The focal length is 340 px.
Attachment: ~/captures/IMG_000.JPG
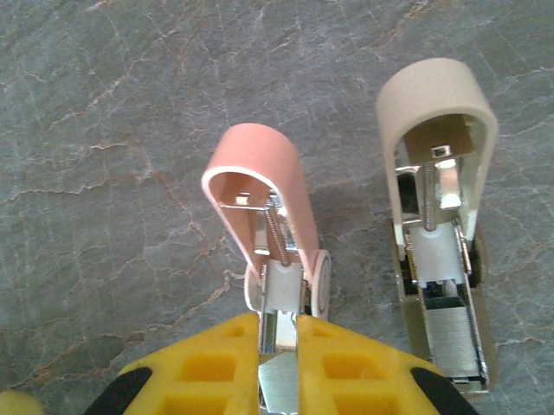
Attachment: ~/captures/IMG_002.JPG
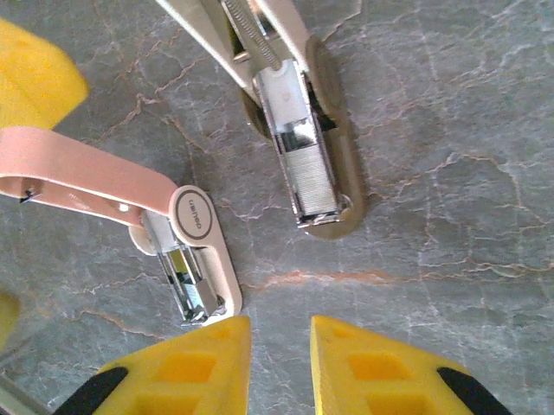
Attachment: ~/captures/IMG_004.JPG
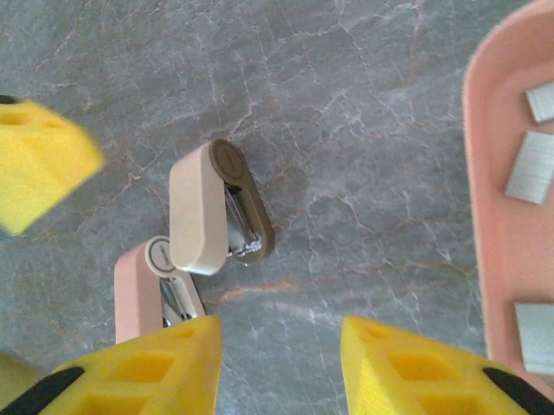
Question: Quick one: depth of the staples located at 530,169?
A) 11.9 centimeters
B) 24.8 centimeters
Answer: A

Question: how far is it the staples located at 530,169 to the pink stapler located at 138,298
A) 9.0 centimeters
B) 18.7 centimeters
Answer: B

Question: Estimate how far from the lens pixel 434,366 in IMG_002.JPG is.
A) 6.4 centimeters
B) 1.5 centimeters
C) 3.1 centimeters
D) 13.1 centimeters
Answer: A

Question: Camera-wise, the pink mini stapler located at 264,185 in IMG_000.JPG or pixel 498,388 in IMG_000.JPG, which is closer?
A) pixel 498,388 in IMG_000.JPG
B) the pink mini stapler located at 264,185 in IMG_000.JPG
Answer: B

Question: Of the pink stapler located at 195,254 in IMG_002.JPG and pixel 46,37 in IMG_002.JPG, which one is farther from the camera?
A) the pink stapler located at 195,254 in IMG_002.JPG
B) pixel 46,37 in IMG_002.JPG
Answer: B

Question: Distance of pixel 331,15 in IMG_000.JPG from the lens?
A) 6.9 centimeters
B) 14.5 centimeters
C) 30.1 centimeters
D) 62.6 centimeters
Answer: B

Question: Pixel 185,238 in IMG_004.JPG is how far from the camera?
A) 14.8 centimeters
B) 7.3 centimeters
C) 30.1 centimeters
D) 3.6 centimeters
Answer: A

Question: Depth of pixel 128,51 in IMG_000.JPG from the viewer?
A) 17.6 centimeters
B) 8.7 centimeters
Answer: A

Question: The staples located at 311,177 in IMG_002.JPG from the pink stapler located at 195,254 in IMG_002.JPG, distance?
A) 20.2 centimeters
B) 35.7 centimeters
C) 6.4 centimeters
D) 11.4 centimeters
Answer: C

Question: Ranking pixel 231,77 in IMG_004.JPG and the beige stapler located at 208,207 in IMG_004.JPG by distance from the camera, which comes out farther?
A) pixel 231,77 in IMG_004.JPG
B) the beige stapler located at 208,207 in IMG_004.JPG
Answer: A

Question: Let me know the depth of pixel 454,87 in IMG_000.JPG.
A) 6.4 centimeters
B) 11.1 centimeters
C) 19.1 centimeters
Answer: A

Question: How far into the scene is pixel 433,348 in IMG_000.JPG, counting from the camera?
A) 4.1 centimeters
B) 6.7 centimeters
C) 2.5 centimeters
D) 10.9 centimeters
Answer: D

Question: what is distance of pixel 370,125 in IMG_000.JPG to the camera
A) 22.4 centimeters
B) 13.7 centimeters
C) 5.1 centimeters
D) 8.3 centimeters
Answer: B

